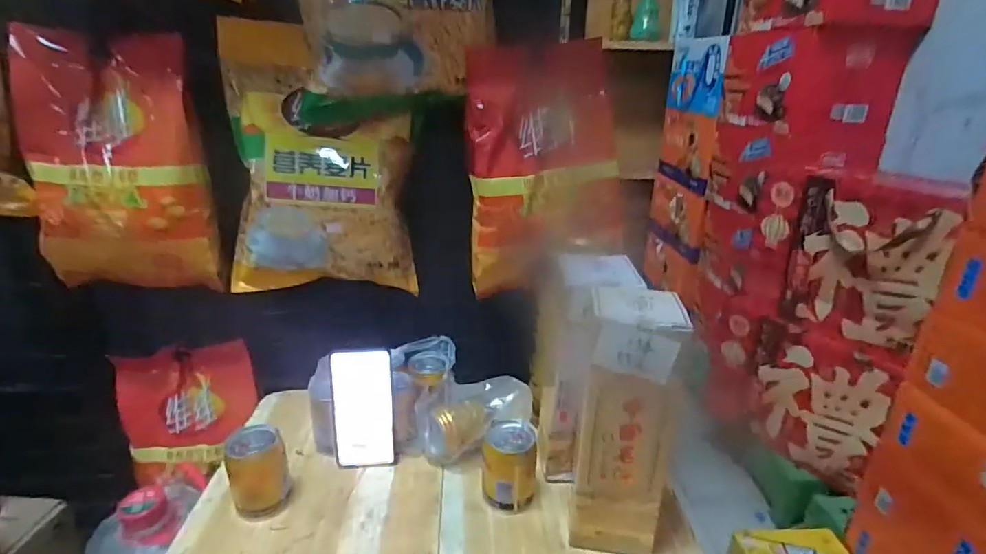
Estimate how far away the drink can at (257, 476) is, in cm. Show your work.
Edge pixels: (257, 424), (257, 516)
Physical size parallel to the image plane ≈ 10.9 cm
Size in pixels = 516 - 424 = 92 px
Focal length ≈ 510 px
Depth = focal length * physical size / size in pixels = 510 * 10.9 / 92 = 60.4 cm
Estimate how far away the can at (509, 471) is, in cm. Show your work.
Edge pixels: (509, 420), (509, 511)
Physical size parallel to the image plane ≈ 11.1 cm
Size in pixels = 511 - 420 = 91 px
Depth = focal length * physical size / size in pixels = 510 * 11.1 / 91 = 62.2 cm
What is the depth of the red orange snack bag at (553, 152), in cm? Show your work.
Edge pixels: (513, 47), (525, 282)
Physical size parallel to the image plane ≈ 35.3 cm
Size in pixels = sqrt((525 - 513)^2 + (282 - 47)^2) = 235 px
Depth = focal length * physical size / size in pixels = 510 * 35.3 / 235 = 76.6 cm
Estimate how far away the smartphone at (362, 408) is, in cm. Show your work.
Edge pixels: (361, 350), (368, 466)
Physical size parallel to the image plane ≈ 15.2 cm
Size in pixels = sqrt((368 - 361)^2 + (466 - 350)^2) = 116 px
Depth = focal length * physical size / size in pixels = 510 * 15.2 / 116 = 66.8 cm
